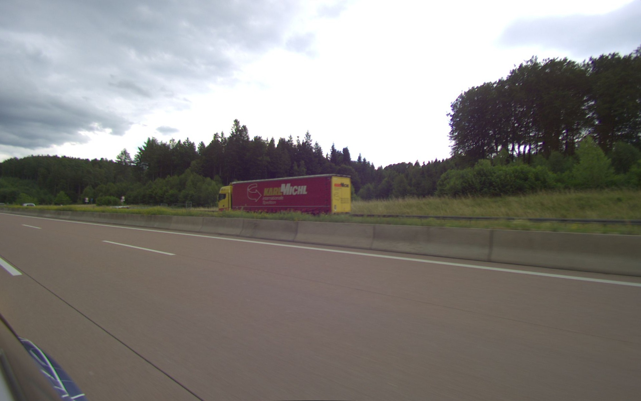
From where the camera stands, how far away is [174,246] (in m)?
11.7

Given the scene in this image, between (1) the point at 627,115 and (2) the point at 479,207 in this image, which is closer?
(2) the point at 479,207

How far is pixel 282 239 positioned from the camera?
13.4 meters

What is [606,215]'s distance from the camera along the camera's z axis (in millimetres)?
23716

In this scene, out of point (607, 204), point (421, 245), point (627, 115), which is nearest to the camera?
point (421, 245)

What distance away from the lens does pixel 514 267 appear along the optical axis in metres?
7.36

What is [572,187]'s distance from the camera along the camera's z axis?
31.3 metres

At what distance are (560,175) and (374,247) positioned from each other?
99.9 ft

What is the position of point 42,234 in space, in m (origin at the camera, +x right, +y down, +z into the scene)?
(-13.69, 1.73, 16.71)

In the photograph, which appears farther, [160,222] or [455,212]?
[455,212]

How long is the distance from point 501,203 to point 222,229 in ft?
84.5

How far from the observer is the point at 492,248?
8513 mm

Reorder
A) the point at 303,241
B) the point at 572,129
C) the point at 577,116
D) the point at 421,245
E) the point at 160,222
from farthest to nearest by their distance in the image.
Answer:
the point at 572,129 > the point at 577,116 > the point at 160,222 > the point at 303,241 > the point at 421,245

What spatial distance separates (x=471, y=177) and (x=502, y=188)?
3.06 m

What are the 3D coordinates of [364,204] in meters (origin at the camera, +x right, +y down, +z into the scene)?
(3.83, 0.39, 26.32)

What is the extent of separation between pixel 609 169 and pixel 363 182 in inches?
943

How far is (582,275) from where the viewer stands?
6.53 meters

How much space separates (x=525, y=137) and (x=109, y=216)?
80769mm

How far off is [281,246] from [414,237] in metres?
4.35

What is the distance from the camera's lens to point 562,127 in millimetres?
73740

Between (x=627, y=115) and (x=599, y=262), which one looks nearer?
(x=599, y=262)

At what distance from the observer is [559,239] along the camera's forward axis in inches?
302

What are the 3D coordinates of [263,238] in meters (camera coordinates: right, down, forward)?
(-2.21, 1.61, 14.13)
